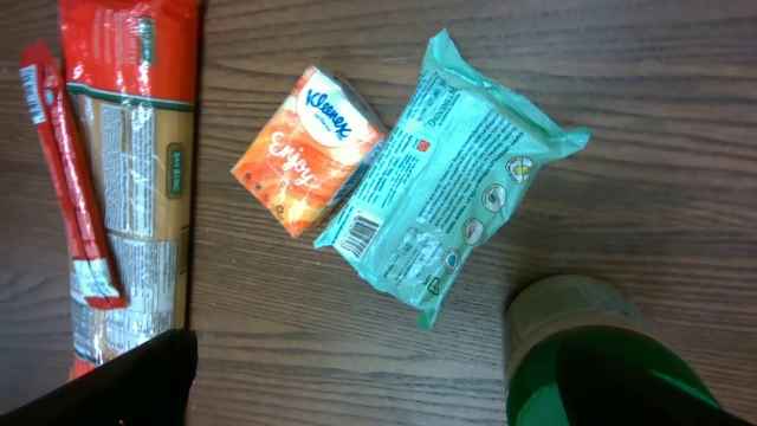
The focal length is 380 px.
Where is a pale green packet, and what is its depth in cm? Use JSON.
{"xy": [471, 142], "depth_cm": 17.1}
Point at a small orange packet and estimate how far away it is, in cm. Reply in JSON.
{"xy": [305, 161], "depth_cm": 19.3}
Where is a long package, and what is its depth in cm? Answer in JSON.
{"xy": [130, 37], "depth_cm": 20.1}
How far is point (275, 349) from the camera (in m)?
0.253
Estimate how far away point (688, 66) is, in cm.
16.4
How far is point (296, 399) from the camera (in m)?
0.256
